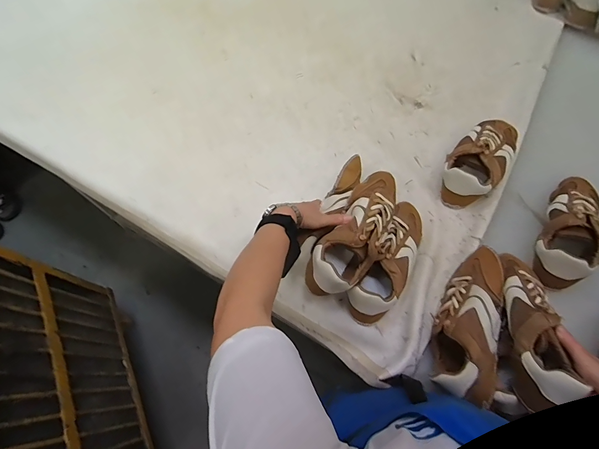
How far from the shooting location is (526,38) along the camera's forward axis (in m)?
0.874

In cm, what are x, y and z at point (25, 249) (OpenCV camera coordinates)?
(-121.4, 10.9, 149.4)

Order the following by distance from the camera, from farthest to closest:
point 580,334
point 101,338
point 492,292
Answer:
point 101,338 > point 580,334 > point 492,292

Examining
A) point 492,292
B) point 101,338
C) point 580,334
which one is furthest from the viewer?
point 101,338

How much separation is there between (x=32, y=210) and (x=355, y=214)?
66.02 inches

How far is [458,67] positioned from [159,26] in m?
0.798

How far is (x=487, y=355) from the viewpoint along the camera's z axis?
48.4cm

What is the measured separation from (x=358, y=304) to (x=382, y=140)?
0.388m

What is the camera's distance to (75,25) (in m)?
0.964

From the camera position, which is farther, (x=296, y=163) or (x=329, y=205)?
(x=296, y=163)

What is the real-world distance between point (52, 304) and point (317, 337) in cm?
75.7

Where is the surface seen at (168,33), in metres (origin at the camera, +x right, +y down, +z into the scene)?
(-0.360, -0.523, 0.925)

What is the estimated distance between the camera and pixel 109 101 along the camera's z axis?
0.815 m

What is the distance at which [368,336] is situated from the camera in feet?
1.920

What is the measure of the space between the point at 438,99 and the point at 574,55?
364mm

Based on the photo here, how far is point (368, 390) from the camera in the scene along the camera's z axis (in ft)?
1.777

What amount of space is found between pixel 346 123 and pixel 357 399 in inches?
22.37

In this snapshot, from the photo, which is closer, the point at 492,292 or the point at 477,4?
the point at 492,292

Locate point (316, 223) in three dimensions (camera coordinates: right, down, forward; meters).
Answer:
(0.028, -0.001, 0.560)

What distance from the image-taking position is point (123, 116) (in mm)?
810

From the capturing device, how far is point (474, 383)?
1.557 feet

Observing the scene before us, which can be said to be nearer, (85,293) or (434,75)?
(434,75)

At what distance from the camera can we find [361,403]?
1.681 feet
